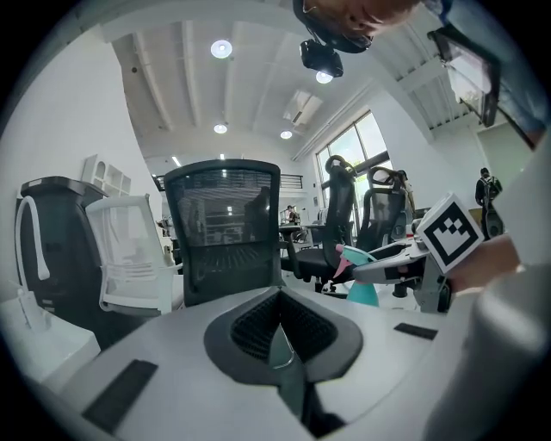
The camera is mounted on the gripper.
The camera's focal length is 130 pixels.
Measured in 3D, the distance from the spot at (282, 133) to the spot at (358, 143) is 2.96 m.
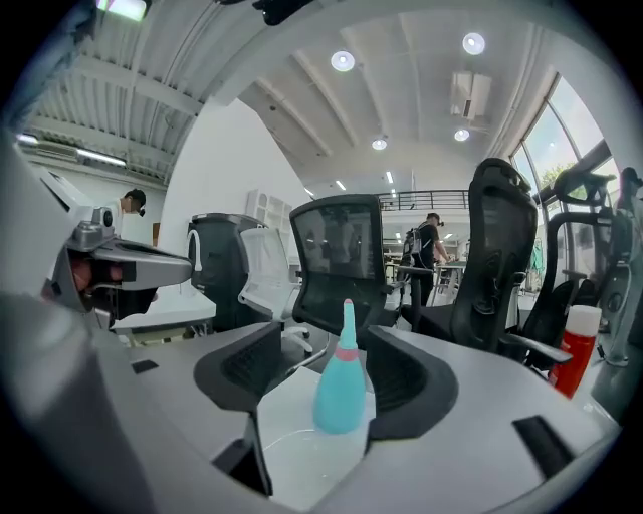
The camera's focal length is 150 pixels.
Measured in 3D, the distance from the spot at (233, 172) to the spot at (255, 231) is 2.13 m.
